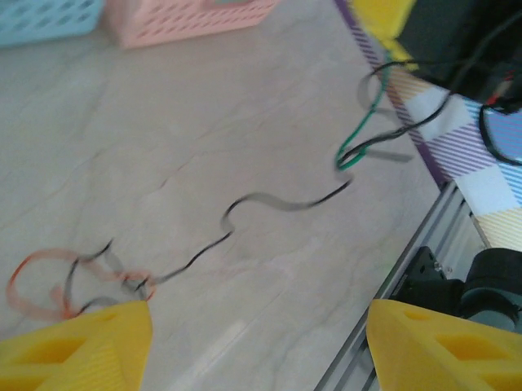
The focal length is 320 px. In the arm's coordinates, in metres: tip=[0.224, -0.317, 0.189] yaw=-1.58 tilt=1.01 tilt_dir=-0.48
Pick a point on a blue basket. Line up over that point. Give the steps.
Blue basket: pixel (28, 20)
Where the gripper would land: (114, 325)
Offset right in the image ≈ -0.095 m
Offset up in the image ≈ 0.189 m
Image right, in the arm's axes = (cos(yaw), sin(yaw)) = (cos(-1.58), sin(-1.58)) = (-0.009, -1.000)
Image up, in the arm's axes = (-sin(yaw), cos(yaw)) = (1.000, -0.009)
Move = offset right × image right + offset up × image up = -0.095 × (-0.009, -1.000) + 0.189 × (1.000, -0.009) = (0.190, 0.093) m
New position = tip + move = (0.224, -0.317) + (0.190, 0.093) = (0.414, -0.224) m
Distance to move = √(0.190² + 0.093²) = 0.212 m
Lined up before moving (within 0.02 m)? 0.212 ≥ 0.02, so no
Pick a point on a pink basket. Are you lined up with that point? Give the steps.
Pink basket: pixel (140, 22)
Where the gripper would land: (114, 325)
Offset right in the image ≈ -0.028 m (measured in the arm's xy plane; from this camera angle, the point appears right of the landing spot)
Offset up in the image ≈ 0.225 m
Image right, in the arm's axes = (cos(yaw), sin(yaw)) = (cos(-1.58), sin(-1.58)) = (-0.009, -1.000)
Image up, in the arm's axes = (-sin(yaw), cos(yaw)) = (1.000, -0.009)
Move = offset right × image right + offset up × image up = -0.028 × (-0.009, -1.000) + 0.225 × (1.000, -0.009) = (0.225, 0.026) m
New position = tip + move = (0.224, -0.317) + (0.225, 0.026) = (0.449, -0.291) m
Distance to move = √(0.225² + 0.026²) = 0.226 m
Lined up (within 0.02 m)? 0.226 ≥ 0.02, so no
